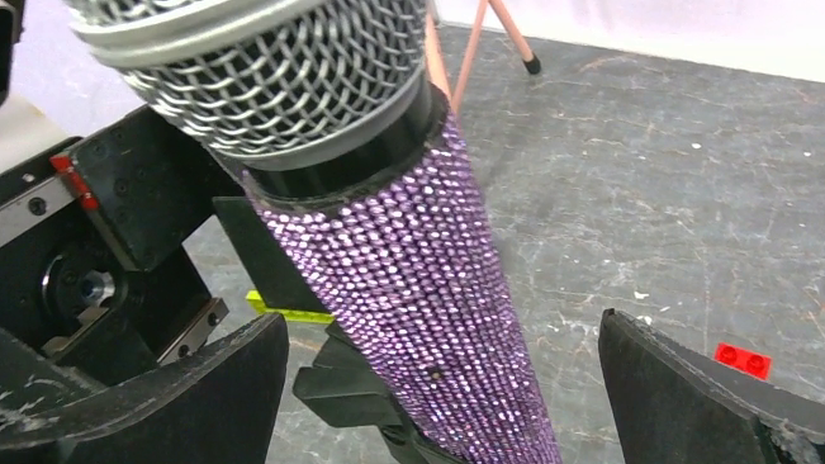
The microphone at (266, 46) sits 9.6 cm from the gripper's fingertips.
